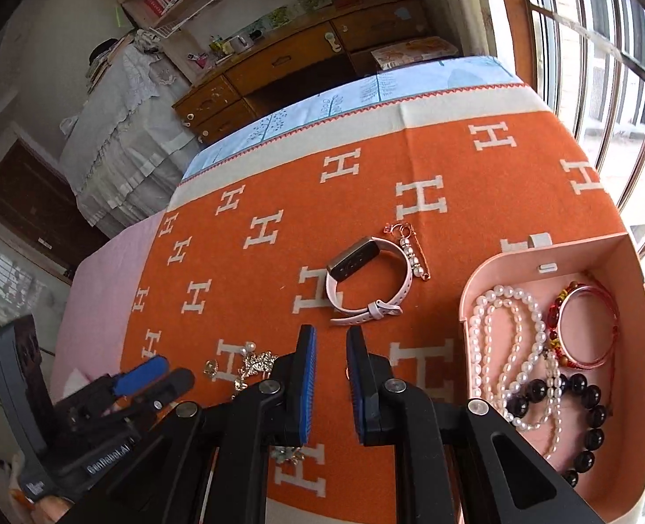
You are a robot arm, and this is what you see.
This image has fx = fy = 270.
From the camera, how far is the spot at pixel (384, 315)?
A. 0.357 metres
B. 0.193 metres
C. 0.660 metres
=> B
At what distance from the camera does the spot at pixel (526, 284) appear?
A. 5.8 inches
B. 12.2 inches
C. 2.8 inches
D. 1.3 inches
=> A
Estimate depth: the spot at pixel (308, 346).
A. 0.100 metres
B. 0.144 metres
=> A
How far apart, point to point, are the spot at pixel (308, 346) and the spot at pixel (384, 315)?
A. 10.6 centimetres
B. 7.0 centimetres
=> A
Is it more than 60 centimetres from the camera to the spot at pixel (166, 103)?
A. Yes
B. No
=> A
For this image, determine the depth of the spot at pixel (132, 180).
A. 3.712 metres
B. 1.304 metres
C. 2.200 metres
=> B
